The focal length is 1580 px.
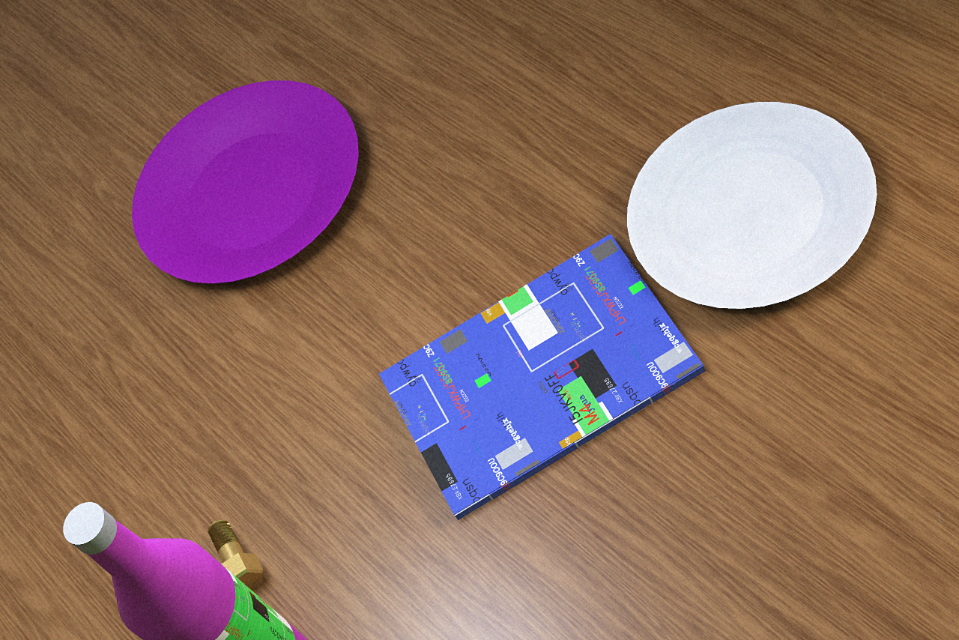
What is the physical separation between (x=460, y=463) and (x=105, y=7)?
2.524 feet

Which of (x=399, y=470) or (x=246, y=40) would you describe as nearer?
(x=399, y=470)

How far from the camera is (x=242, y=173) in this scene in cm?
156.5

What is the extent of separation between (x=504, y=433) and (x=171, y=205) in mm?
463

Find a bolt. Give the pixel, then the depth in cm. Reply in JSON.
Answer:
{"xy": [235, 554], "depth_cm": 130.7}

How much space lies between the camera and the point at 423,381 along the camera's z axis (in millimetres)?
1363

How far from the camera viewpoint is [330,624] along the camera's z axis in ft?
4.206

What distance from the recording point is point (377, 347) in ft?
4.627

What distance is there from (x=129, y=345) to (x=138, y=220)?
0.131 meters

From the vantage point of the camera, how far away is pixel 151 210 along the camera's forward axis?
1.559 metres

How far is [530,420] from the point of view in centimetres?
131.0

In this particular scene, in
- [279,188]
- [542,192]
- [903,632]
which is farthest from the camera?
[279,188]

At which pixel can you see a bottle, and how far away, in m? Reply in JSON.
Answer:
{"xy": [172, 584], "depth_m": 1.090}

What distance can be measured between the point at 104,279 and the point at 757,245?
0.644 meters

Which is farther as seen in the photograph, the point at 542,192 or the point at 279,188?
the point at 279,188

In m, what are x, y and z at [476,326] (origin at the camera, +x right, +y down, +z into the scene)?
(-0.003, 0.006, 1.376)

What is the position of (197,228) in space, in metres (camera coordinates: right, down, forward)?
(-0.276, -0.089, 1.546)

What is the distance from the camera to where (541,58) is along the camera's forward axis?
1527 millimetres

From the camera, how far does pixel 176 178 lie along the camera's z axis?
158.1 cm
